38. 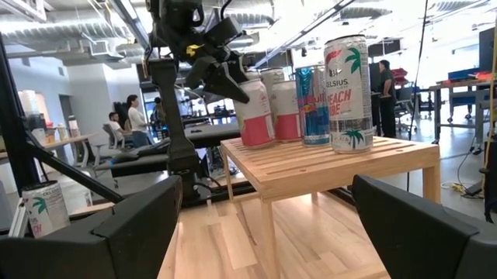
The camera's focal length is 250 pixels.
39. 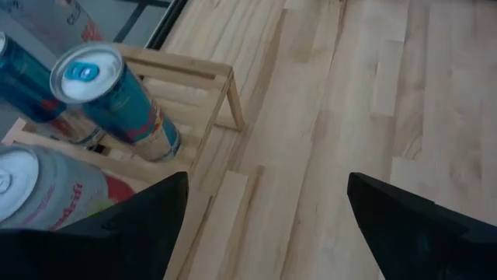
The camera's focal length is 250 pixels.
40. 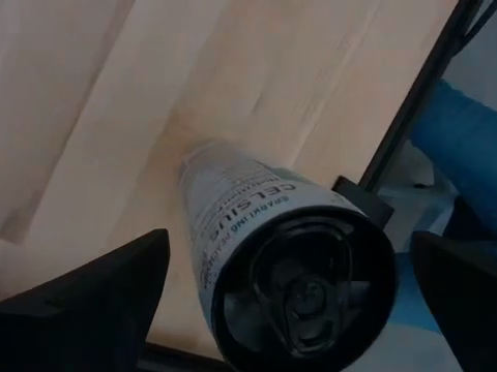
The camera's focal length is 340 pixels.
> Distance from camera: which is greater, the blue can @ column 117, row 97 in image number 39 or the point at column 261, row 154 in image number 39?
point at column 261, row 154 in image number 39
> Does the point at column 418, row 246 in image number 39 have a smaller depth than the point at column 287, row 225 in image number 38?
yes
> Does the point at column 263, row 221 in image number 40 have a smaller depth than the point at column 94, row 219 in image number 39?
no
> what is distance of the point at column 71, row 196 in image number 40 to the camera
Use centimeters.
22
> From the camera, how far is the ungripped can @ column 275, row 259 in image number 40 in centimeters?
9
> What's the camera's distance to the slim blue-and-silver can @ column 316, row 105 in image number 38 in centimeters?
41
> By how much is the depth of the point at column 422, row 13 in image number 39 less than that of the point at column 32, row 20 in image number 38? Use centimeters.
302
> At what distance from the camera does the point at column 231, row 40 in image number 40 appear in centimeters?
22
